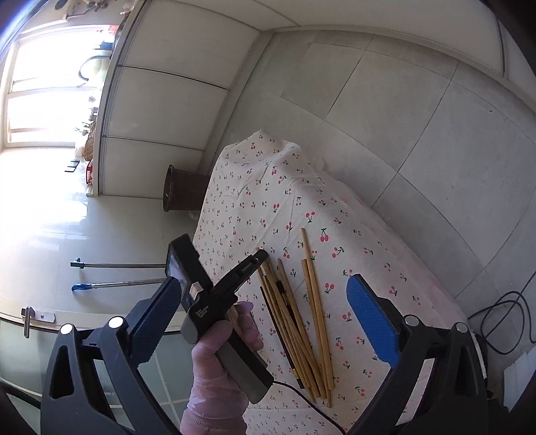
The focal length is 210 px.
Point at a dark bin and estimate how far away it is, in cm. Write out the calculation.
Position in the image: (185, 189)
Edge pixels: (178, 210), (189, 171)
Span in pixels = √((189 − 178)² + (210 − 171)²) = 41 px
Actual span ≈ 21.6 cm
Distance from the camera = focal length × actual span / span in pixels = 210 × 21.6 / 41 = 110.6 cm
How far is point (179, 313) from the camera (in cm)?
67.9
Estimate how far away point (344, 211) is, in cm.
26.9
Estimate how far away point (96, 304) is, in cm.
58.7
